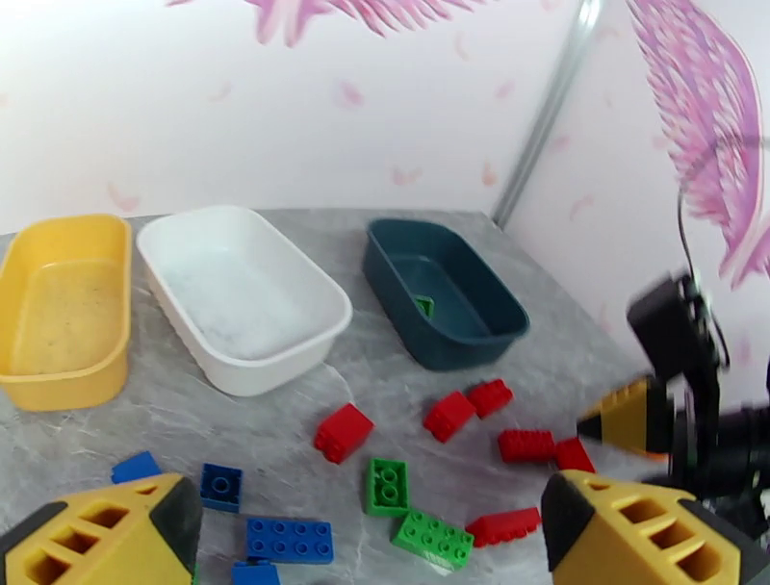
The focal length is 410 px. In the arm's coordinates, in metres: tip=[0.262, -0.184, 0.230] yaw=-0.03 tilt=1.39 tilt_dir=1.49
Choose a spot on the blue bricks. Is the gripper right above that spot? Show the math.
Blue bricks: pixel (289, 539)
Where the gripper would land: below the image
Gap right in the image ≈ -0.002 m
Gap up in the image ≈ 0.049 m
Image right, in the arm's axes = (cos(yaw), sin(yaw)) = (cos(-0.03), sin(-0.03)) = (1.000, -0.030)
Image up, in the arm's axes = (-sin(yaw), cos(yaw)) = (0.030, 1.000)
Move = gap right × image right + gap up × image up = -0.002 × (1.000, -0.030) + 0.049 × (0.030, 1.000) = (-0.001, 0.049) m
New position = tip + move = (0.262, -0.184) + (-0.001, 0.049) = (0.261, -0.135) m
Distance to move = √((-0.001)² + 0.049²) = 0.049 m
Lined up (within 0.02 m)? 0.049 ≥ 0.02, so no
